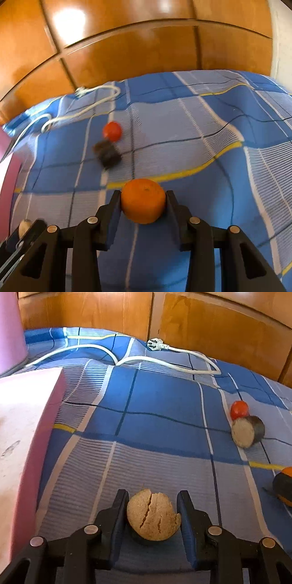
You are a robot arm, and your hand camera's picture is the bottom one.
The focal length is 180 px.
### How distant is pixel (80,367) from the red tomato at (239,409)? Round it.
Approximately 23 centimetres

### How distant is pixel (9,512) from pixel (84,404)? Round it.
Approximately 15 centimetres

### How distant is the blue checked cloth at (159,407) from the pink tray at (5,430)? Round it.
Approximately 18 centimetres

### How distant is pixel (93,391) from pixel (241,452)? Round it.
Approximately 20 centimetres

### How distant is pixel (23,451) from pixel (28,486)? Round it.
Approximately 6 centimetres

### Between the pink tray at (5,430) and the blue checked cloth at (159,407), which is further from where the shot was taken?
The blue checked cloth

